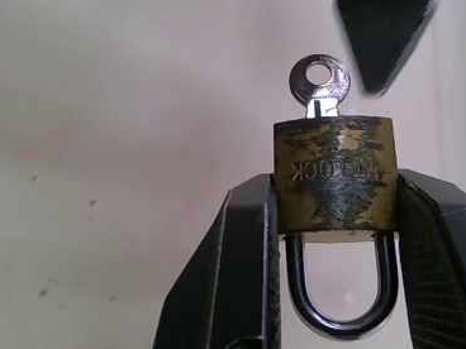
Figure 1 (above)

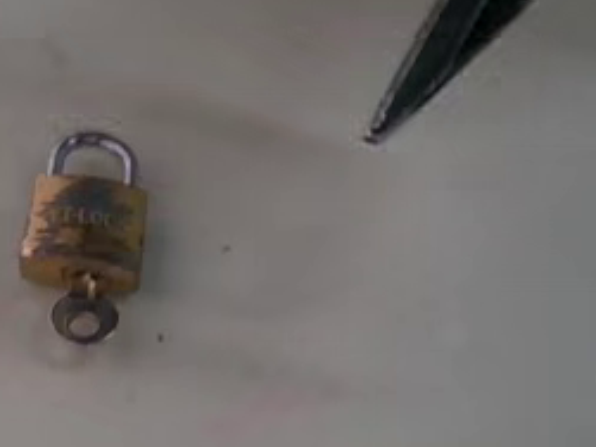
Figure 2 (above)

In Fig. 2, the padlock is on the left.
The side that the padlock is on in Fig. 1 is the right.
